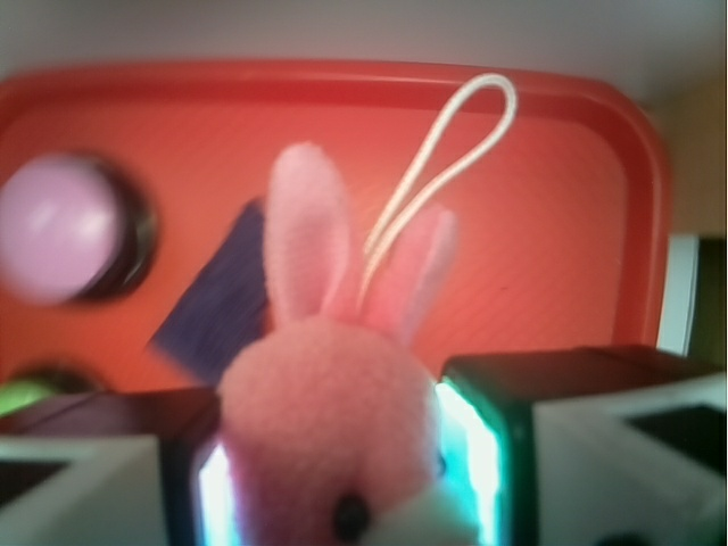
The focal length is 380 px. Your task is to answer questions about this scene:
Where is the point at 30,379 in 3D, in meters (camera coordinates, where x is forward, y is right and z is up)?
(0.200, -0.181, -0.058)

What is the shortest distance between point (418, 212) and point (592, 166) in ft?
0.319

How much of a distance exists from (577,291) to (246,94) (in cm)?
20.4

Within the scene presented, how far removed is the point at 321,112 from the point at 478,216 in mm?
98

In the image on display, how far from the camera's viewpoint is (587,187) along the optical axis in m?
0.194

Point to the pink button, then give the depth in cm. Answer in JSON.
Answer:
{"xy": [64, 226], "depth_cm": 17.5}

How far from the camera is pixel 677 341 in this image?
204mm

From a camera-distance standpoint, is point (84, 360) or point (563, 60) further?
point (84, 360)

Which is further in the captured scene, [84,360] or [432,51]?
[84,360]

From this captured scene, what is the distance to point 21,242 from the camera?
173mm

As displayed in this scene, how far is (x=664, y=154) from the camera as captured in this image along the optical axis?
0.169m

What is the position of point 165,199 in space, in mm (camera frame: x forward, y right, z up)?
(196, -96, 42)

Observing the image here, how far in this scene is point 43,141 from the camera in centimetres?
19.3

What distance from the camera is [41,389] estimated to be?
19.8 centimetres

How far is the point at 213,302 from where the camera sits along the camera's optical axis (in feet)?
0.646

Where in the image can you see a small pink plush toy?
(331, 398)

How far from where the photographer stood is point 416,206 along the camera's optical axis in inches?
7.69

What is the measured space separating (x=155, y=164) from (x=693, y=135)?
0.853 ft
